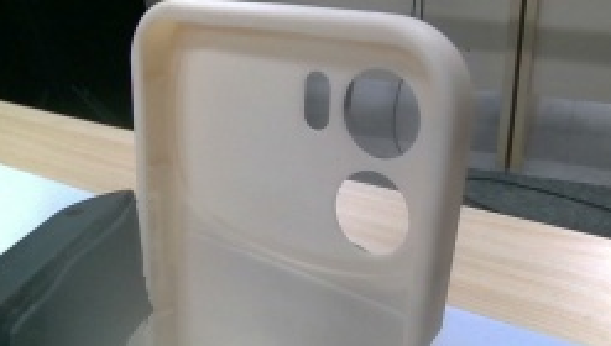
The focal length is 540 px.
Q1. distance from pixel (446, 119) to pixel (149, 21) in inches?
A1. 3

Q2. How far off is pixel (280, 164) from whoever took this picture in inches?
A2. 5

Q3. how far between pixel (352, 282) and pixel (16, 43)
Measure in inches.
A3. 65

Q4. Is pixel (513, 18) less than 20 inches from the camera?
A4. nope

